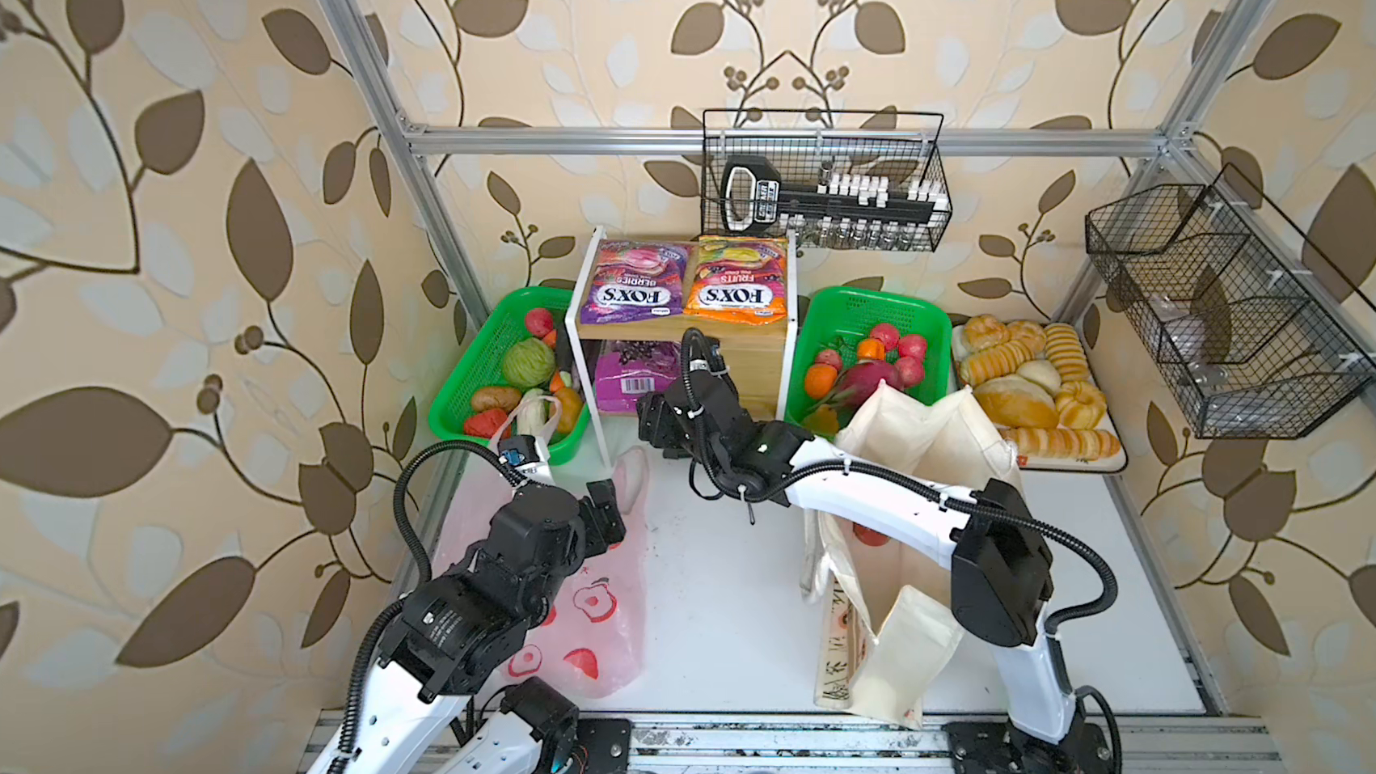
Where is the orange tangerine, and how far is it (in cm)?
(821, 377), 107.5 cm
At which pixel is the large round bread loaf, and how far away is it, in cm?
(1013, 399), 104.4 cm
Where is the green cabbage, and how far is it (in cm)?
(529, 363), 105.8 cm
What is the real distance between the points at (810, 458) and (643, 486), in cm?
44.7
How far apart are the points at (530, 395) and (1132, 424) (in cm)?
107.6
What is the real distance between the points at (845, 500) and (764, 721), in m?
0.392
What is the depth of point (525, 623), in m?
0.485
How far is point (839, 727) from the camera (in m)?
0.780
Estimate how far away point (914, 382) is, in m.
1.107
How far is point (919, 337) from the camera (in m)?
1.136
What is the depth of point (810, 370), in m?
1.090
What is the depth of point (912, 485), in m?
0.536
